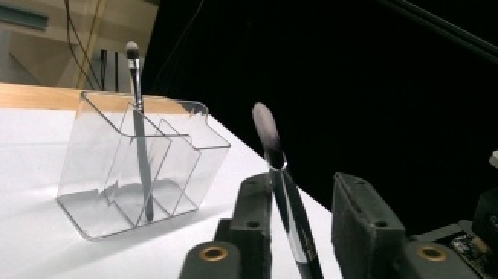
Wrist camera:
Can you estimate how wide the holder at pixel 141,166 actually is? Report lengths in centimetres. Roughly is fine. approximately 13 centimetres
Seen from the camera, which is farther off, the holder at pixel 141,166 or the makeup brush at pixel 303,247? the holder
